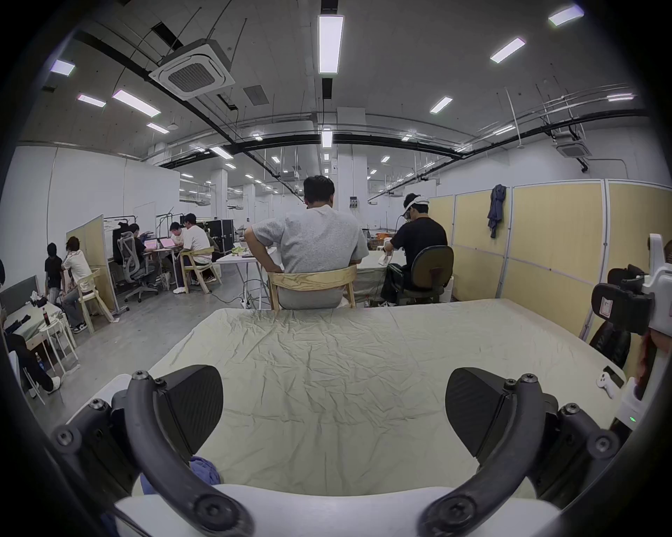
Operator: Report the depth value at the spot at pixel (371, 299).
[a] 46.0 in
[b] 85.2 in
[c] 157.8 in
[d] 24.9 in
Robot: [b]
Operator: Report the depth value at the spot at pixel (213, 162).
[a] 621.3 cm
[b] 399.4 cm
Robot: [a]
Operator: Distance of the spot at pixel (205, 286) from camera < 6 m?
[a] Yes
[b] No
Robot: [a]
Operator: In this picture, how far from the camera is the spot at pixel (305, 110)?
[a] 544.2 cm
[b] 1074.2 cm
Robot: [a]
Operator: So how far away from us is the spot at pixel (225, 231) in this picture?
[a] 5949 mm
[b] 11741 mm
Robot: [a]
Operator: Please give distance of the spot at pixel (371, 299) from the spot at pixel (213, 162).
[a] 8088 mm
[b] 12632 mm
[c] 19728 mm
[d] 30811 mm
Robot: [a]
